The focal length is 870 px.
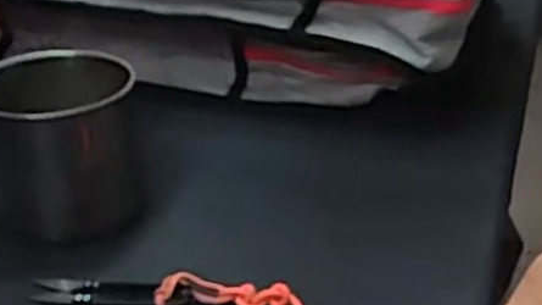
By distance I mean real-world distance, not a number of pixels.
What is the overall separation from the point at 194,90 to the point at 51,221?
0.713 ft

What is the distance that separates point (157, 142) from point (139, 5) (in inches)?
4.76

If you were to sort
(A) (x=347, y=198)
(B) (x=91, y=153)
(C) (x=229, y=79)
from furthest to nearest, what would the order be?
(C) (x=229, y=79) > (A) (x=347, y=198) > (B) (x=91, y=153)

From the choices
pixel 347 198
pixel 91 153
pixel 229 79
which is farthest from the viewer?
pixel 229 79

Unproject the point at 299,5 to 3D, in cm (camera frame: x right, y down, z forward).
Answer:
(2.2, -11.4, 68.4)

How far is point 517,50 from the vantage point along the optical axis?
2.944 feet

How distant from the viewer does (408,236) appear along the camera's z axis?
62.0 cm

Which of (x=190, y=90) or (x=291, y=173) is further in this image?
(x=190, y=90)

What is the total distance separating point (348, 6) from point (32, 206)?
0.278 meters

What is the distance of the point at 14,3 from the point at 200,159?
0.787 ft

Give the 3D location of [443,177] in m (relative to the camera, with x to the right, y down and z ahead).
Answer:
(0.124, 0.018, 0.615)

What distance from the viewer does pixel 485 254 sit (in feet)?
2.038

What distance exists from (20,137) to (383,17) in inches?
11.00

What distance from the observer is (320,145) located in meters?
0.634

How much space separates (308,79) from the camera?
718 mm

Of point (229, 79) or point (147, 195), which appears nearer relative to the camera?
point (147, 195)

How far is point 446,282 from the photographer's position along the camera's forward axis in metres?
0.622

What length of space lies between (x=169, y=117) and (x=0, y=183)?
153 mm

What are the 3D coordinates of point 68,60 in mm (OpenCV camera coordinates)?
(-134, -61, 594)

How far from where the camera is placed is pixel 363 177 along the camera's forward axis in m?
0.620

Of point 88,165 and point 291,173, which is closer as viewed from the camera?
point 88,165

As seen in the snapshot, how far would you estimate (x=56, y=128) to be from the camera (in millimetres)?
553

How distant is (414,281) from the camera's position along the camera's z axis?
624 millimetres
